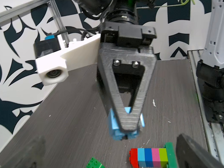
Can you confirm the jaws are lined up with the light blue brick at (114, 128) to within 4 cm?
Yes
